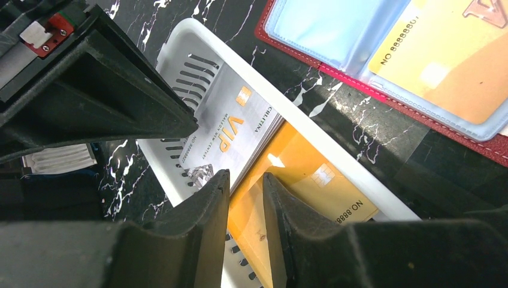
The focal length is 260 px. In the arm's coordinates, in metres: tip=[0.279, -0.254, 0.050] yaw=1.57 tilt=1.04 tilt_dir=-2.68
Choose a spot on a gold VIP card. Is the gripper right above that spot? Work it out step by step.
Gold VIP card: at (441, 56)
Going straight down, the gripper lands at: (259, 175)
Gap right in the image ≈ 0.092 m
Gap up in the image ≈ 0.057 m
Image right, in the arm's axes = (cos(yaw), sin(yaw)) = (cos(1.57), sin(1.57)) = (0.001, 1.000)
Image up, in the arm's axes = (-sin(yaw), cos(yaw)) = (-1.000, 0.001)
Move = gap right × image right + gap up × image up = 0.092 × (0.001, 1.000) + 0.057 × (-1.000, 0.001) = (-0.057, 0.092) m
Target = tip + move = (0.279, -0.254) + (-0.057, 0.092) = (0.222, -0.162) m
Length of the move = √((-0.057)² + 0.092²) = 0.108 m
Lined up (within 0.02 m)? 0.108 ≥ 0.02, so no
